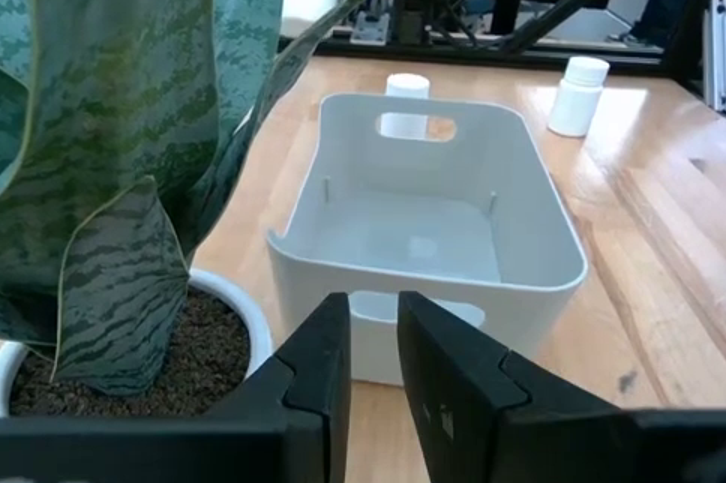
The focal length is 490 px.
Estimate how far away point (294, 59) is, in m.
0.113
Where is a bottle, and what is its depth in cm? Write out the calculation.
Location: (582, 83)
Endpoints: (565, 136), (590, 57)
Size in pixels = sqrt((590 - 565)^2 + (136 - 57)^2) = 83 px
Real size: about 7.5 cm
Depth = focal length * real size / size in pixels = 490 * 7.5 / 83 = 44.3 cm
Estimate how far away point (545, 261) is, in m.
0.241
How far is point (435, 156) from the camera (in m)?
0.360
